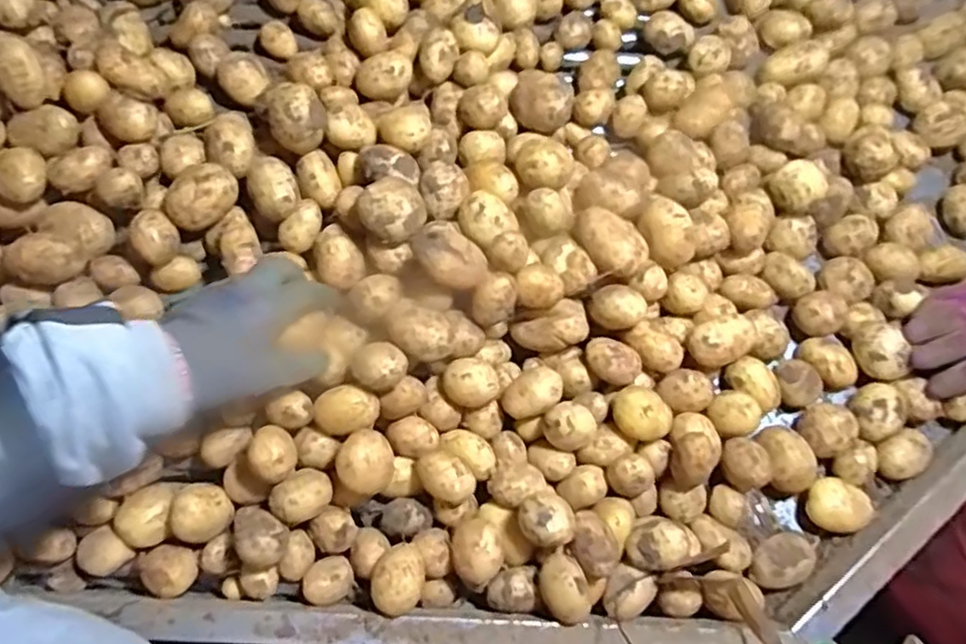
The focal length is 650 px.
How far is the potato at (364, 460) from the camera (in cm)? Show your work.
Edge pixels: (364, 429), (364, 499)
Actual span ≈ 5.7 cm
Apparent span = 499 - 429 = 70 px
Depth = focal length × actual span / apparent span = 650 × 5.7 / 70 = 52.9 cm
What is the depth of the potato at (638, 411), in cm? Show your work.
Edge pixels: (611, 414), (673, 414)
Actual span ≈ 5.4 cm
Apparent span = 673 - 611 = 62 px
Depth = focal length × actual span / apparent span = 650 × 5.4 / 62 = 56.6 cm
